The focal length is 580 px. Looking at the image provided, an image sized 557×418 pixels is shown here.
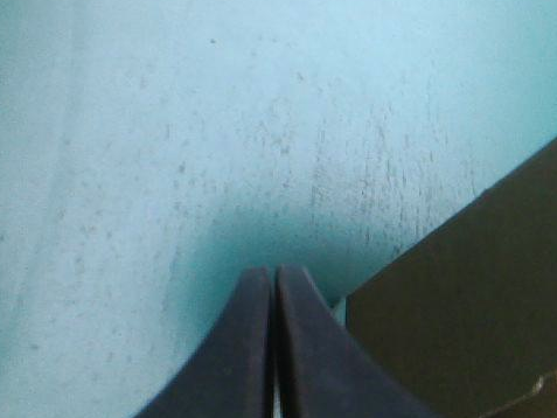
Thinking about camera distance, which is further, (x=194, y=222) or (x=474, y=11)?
(x=474, y=11)

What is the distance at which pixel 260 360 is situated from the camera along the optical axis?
85 mm

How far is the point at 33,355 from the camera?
26.6 cm

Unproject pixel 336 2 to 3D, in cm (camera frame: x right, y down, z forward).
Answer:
(4.3, -15.1, 41.4)

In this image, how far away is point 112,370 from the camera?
11.23 inches

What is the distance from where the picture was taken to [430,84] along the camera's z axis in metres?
0.459

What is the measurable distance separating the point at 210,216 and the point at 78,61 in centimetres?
11.0

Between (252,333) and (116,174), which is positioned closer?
(252,333)

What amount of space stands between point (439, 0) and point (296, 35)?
0.556 feet

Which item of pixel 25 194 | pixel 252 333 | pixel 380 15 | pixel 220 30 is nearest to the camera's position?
pixel 252 333

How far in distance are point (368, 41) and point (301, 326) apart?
0.369 m

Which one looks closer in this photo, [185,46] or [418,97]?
[185,46]

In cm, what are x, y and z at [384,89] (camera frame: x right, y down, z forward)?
(8.0, -9.0, 42.8)

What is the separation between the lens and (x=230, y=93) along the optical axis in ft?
1.146

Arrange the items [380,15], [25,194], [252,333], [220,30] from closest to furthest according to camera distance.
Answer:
[252,333] → [25,194] → [220,30] → [380,15]

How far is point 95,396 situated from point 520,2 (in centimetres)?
51.2

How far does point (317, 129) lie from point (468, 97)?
17.3 centimetres

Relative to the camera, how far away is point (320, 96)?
39.1cm

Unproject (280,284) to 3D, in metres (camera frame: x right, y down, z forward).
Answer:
(0.000, 0.014, 0.109)

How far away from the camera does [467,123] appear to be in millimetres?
479

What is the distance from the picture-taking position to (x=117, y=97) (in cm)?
30.7

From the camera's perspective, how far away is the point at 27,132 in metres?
0.278

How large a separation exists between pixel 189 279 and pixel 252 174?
75 millimetres
